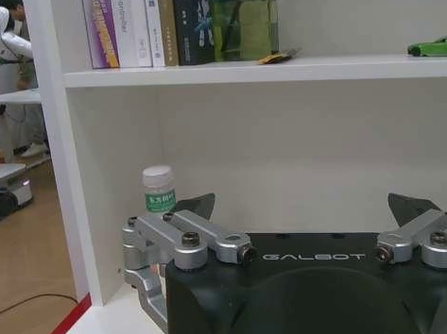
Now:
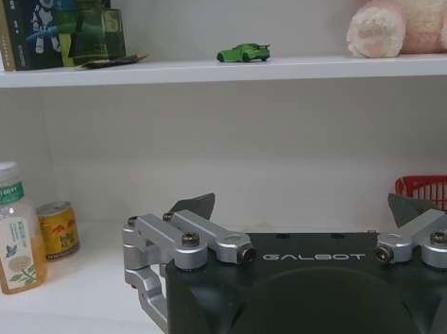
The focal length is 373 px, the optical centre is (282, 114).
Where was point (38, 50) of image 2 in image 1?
[200, 43]
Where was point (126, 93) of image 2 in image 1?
[254, 92]
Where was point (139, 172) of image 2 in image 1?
[263, 176]
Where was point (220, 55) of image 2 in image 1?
[416, 48]
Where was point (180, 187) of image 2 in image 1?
[308, 192]
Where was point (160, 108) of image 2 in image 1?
[292, 107]
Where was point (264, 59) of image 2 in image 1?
out of view
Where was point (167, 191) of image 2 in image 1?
[293, 196]
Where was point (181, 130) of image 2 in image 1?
[315, 131]
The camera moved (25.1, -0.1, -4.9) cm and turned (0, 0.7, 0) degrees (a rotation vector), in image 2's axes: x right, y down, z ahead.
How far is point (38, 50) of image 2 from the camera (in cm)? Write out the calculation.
In image 1: (200, 43)
Lens distortion: small
With the camera's turn undone = (200, 43) rotated by (0, -0.7, 0) degrees = (195, 43)
Shift in x = 195 − 38 = 157 px
Pixels from centre = 195 − 282 = -87 px
Depth = (focal length × move right − pixels from centre × move ahead) ÷ shift = (373 × 25.1 − (-87) × (-4.9)) ÷ 157 = (9362.3 − 426.3) ÷ 157 = 8936 ÷ 157 = 56.9 cm
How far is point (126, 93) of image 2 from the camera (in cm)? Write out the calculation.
In image 1: (254, 92)
Lens distortion: small
With the camera's turn undone = (254, 92) rotated by (0, -0.7, 0) degrees = (249, 92)
Shift in x = 249 − 126 = 123 px
Pixels from centre = 249 − 282 = -33 px
Depth = (focal length × move right − pixels from centre × move ahead) ÷ shift = (373 × 25.1 − (-33) × (-4.9)) ÷ 123 = (9362.3 − 161.7) ÷ 123 = 9200.6 ÷ 123 = 74.8 cm
